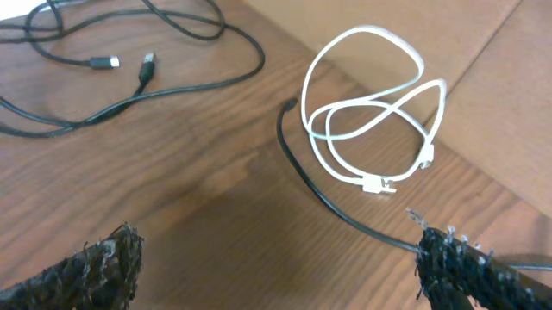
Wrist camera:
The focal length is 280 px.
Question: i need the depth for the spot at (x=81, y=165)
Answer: Approximately 223 mm.

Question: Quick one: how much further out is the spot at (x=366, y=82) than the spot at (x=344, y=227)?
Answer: By about 102 mm.

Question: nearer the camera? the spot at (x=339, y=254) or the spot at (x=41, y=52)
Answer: The spot at (x=339, y=254) is closer.

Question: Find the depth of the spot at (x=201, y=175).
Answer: That's 228 mm.

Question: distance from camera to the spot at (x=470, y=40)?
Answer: Around 219 mm.

